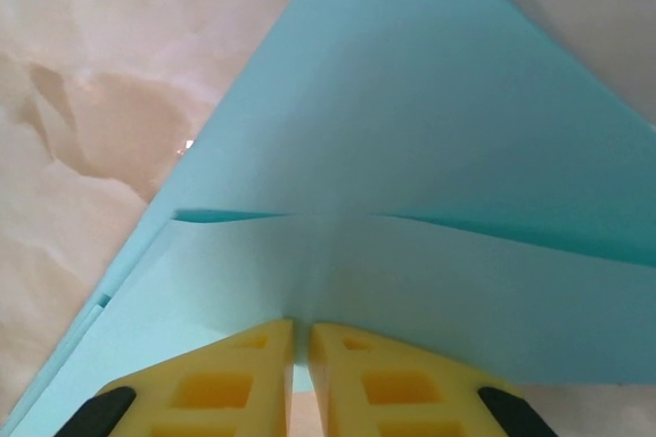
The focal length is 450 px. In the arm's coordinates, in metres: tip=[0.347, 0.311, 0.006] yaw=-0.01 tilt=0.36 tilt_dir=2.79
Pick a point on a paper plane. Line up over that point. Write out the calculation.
Paper plane: pixel (398, 154)
Where the gripper would land: (309, 340)
Gap right in the picture ≈ 0.017 m
Gap up in the picture ≈ 0.044 m
Picture right, in the arm's axes = (cos(yaw), sin(yaw)) = (cos(-0.01), sin(-0.01)) = (1.000, -0.010)
Picture up, in the arm's axes = (-sin(yaw), cos(yaw)) = (0.010, 1.000)
Move = gap right × picture right + gap up × picture up = 0.017 × (1.000, -0.010) + 0.044 × (0.010, 1.000) = (0.017, 0.044) m
Goal = tip + move = (0.347, 0.311) + (0.017, 0.044) = (0.364, 0.355) m
Distance to move = √(0.017² + 0.044²) = 0.047 m
Lined up already (within 0.02 m)? 0.047 ≥ 0.02, so no
